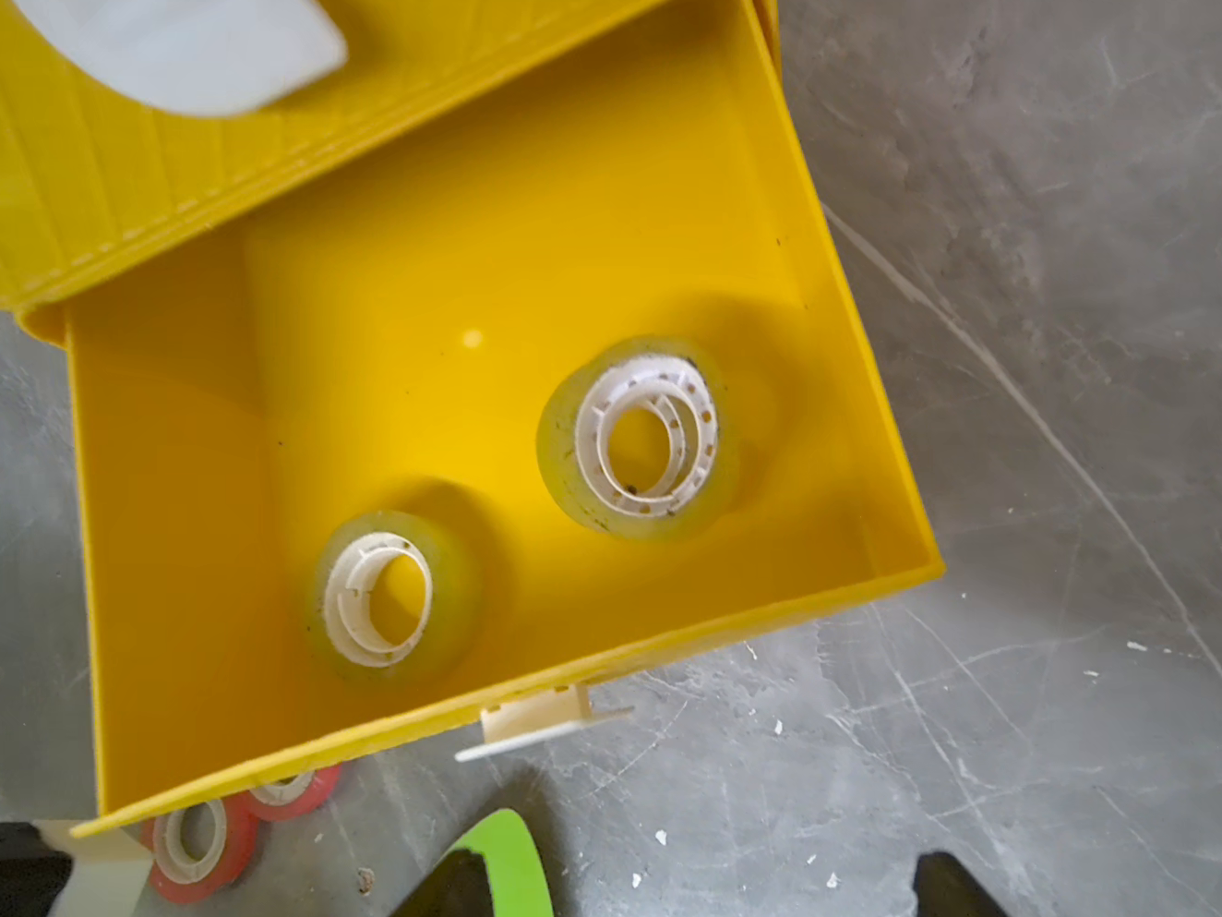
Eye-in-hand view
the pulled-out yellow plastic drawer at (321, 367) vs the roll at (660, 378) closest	The roll
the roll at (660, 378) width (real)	52 millimetres
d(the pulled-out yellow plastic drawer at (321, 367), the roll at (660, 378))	125 millimetres
